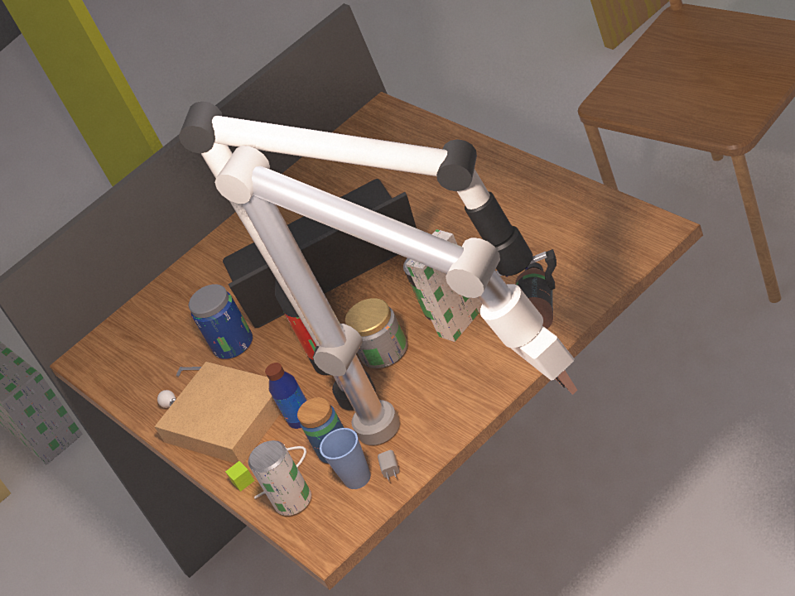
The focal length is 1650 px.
[request] which one is more distant the spot at pixel x=320, y=167 or the jar near x=318, y=421
[reply] The spot at pixel x=320, y=167.
[request] what depth is the bottle near x=285, y=393 at
[reply] 281 cm.
[request] Am I right that the spot at pixel x=2, y=321 is closer to the camera than the box near x=220, y=413, or not? Yes or no?
[reply] No.
[request] Which is further into the scene, the spot at pixel x=695, y=98 or the spot at pixel x=371, y=314?
[reply] The spot at pixel x=695, y=98.
[request] Given 100 cm, is the spot at pixel x=430, y=382 nearer the camera than that? Yes or no?
[reply] No.
[request] For this image, is the spot at pixel x=218, y=124 less than 100 cm away from the camera? Yes or no?
[reply] No.
[request] Give me the range from the camera to the spot at pixel x=334, y=239.
[reply] 293 cm.
[request] Give me the direct distance from the bottle near x=285, y=393 to the box near x=220, y=413.
[reply] 15 cm.
